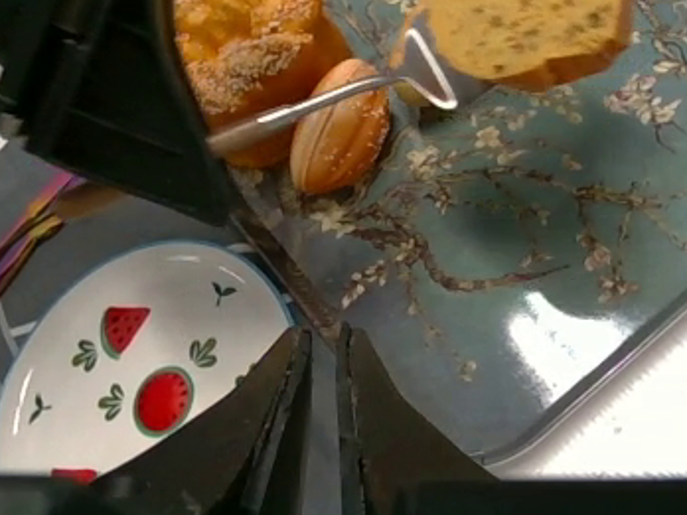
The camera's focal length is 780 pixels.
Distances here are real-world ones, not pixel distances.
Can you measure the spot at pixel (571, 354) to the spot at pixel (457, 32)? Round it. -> Approx. 16 cm
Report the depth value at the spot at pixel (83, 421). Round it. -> Approx. 46 cm
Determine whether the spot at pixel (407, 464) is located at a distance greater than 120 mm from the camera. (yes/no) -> No
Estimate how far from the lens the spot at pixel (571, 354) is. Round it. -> Approx. 37 cm
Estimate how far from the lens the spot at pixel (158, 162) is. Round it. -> Approx. 32 cm
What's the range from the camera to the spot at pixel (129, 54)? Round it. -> Approx. 31 cm
